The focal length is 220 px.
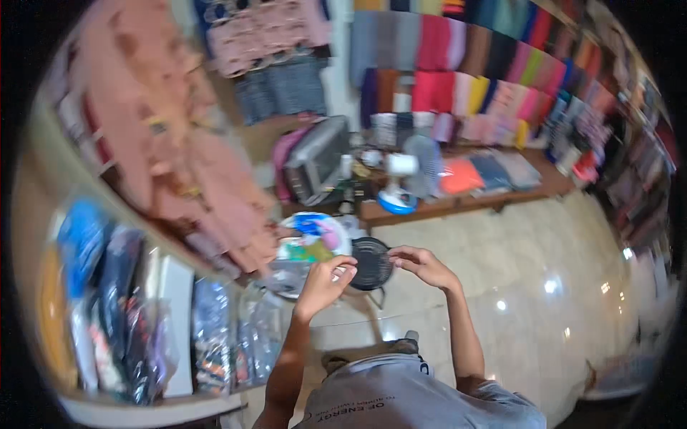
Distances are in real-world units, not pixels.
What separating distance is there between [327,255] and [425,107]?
3.692 feet

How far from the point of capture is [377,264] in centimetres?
104.4

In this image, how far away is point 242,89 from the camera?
0.822m

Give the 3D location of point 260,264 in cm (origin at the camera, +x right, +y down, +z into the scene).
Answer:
(-39.2, 18.7, 91.5)

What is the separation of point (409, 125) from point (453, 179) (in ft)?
1.630

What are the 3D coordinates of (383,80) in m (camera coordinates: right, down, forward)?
(0.209, -0.849, 1.100)

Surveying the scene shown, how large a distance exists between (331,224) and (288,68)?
2.678 ft

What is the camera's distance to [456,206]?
1.563 m

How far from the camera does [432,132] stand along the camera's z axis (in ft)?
4.487

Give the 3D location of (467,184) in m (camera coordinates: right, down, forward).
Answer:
(0.867, -0.283, 1.423)

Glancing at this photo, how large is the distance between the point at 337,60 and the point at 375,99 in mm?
421

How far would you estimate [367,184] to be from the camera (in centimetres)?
143.3

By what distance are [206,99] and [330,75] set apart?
59.6 centimetres

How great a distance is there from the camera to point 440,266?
39.4cm

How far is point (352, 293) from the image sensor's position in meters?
1.508

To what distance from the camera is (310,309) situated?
0.342 m

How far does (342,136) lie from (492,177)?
114.9cm

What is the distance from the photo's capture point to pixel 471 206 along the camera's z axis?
61.18 inches
